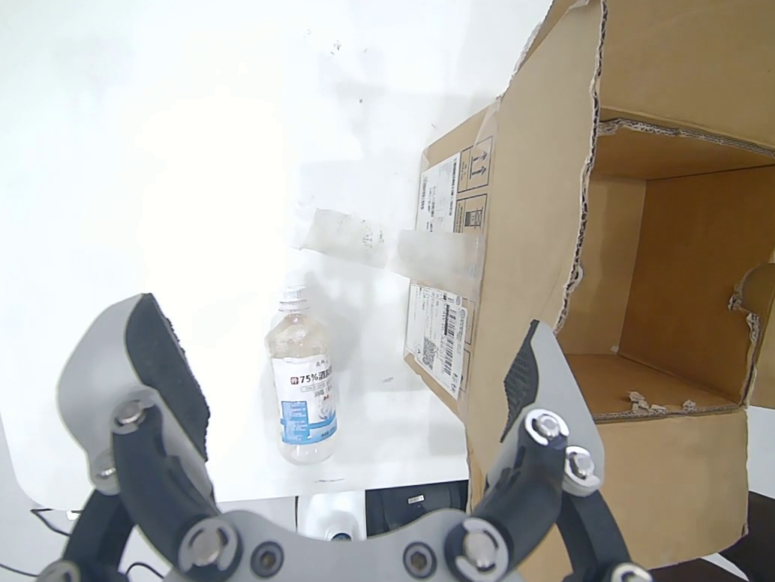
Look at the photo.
> Estimate the bottle seen at (298, 345)'s real width, not how big it looks in the image.
2.2 inches
> If you measured the bottle seen at (298, 345) with a tape, what would you get along its longest side?
7.4 inches
